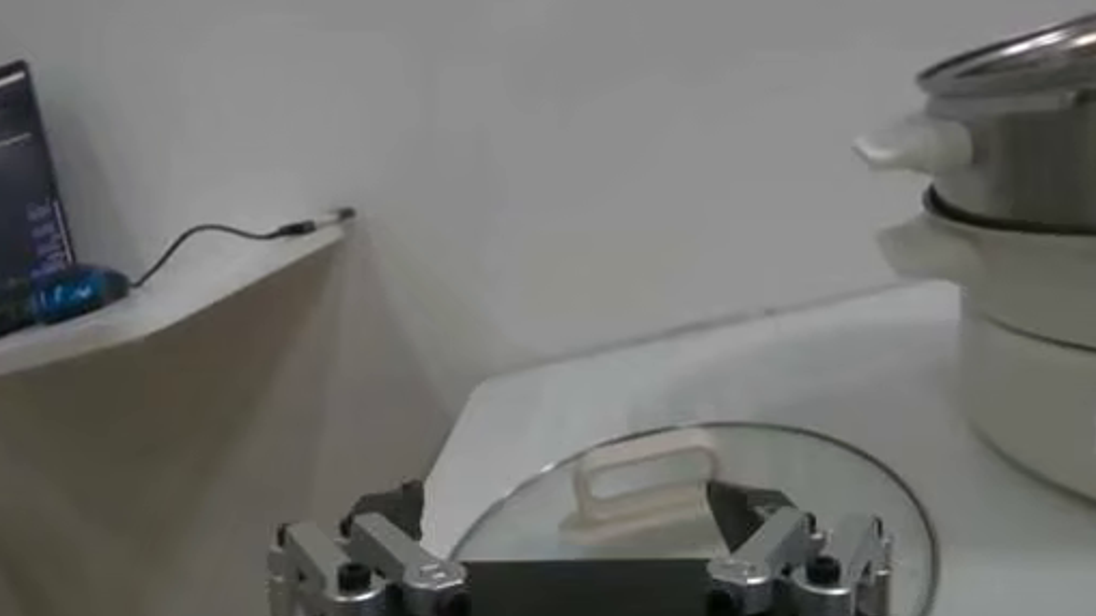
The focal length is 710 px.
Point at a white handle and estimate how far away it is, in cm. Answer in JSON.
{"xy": [922, 143], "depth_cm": 35.6}
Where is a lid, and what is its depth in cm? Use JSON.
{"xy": [616, 502], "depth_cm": 41.4}
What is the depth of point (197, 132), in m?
0.78
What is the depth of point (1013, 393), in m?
0.37
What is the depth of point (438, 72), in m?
0.71
